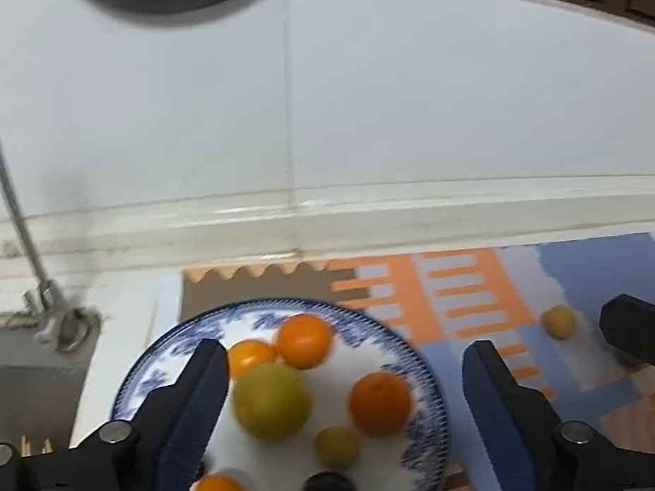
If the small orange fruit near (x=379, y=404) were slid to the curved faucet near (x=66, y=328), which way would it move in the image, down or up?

up

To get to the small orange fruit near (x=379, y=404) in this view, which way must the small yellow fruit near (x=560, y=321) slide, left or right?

left

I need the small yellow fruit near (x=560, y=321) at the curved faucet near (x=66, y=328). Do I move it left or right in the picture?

left

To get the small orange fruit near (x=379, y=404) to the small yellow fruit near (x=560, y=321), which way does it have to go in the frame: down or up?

up

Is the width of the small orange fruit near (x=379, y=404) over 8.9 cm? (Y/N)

N

